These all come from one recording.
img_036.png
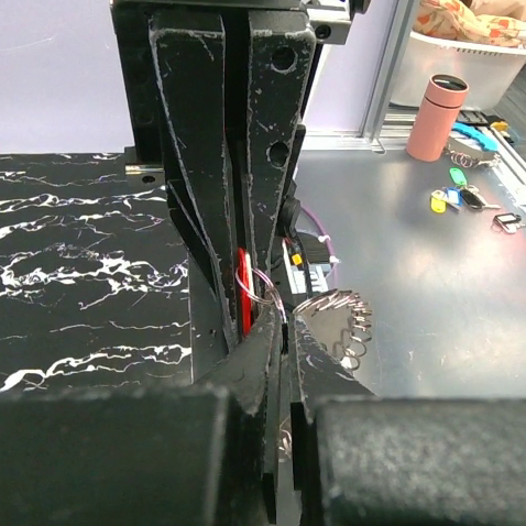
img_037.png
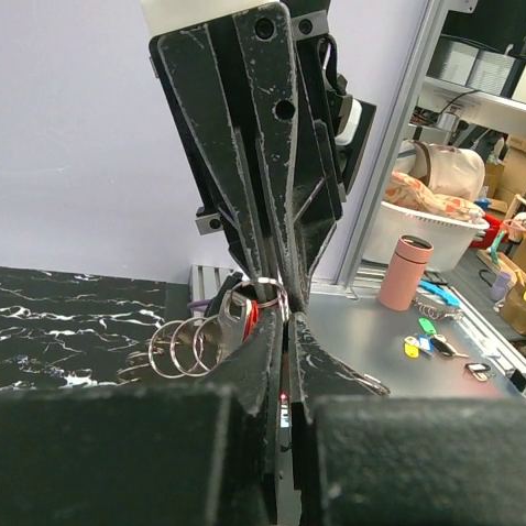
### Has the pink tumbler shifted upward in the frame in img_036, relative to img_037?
yes

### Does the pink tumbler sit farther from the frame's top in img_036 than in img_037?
no

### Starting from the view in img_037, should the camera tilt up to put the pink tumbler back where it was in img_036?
no

